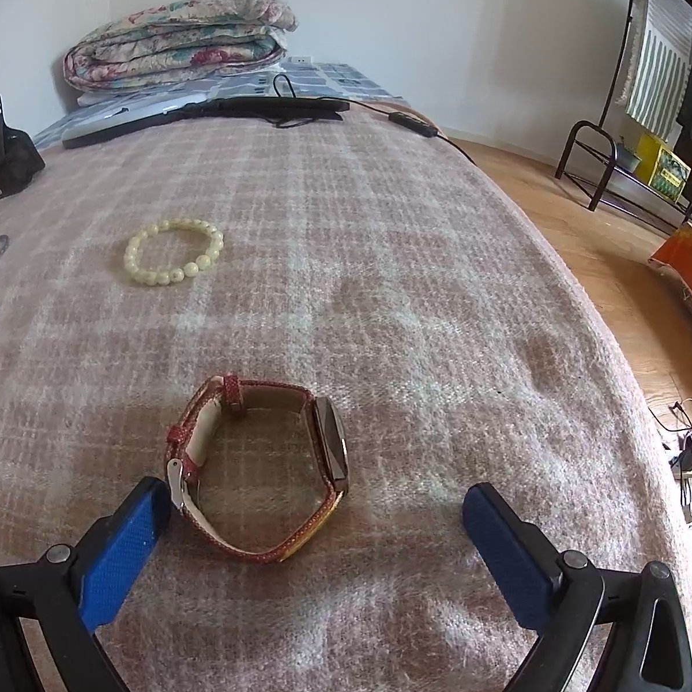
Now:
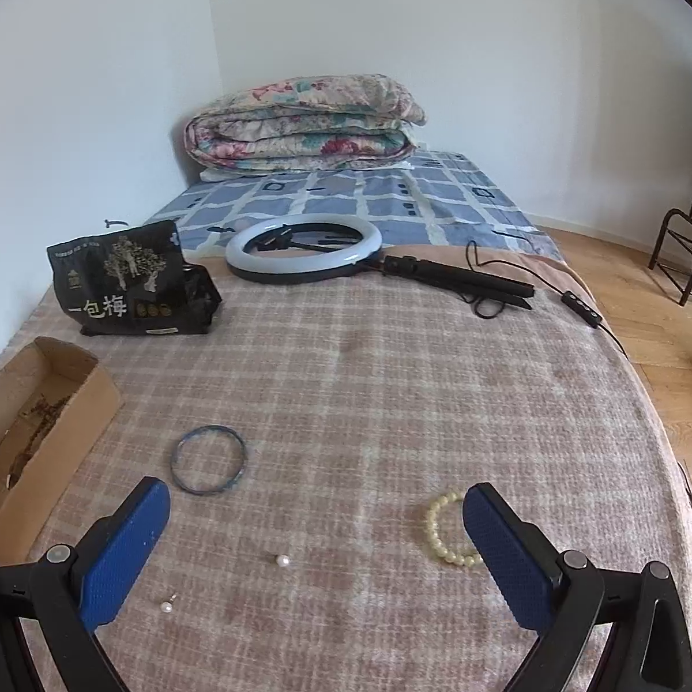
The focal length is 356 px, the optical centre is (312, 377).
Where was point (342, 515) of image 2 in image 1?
[53, 262]
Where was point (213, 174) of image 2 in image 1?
[89, 98]
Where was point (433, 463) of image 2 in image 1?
[161, 208]
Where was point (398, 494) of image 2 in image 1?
[112, 235]
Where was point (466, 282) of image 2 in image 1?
[270, 106]
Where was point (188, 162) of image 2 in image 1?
[67, 91]
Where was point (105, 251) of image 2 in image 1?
out of view
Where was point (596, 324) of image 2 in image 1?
[432, 134]
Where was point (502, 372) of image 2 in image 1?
[280, 150]
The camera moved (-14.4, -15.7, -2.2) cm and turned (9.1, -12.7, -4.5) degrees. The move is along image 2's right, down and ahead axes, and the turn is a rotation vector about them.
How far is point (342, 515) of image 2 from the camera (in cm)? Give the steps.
Same point in image 1: (53, 262)
Lens distortion: too large to triangulate
Depth by eye ≈ 24.8 cm
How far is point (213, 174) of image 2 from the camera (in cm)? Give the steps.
Same point in image 1: (89, 98)
Lens distortion: too large to triangulate
Depth by eye ≈ 100.1 cm
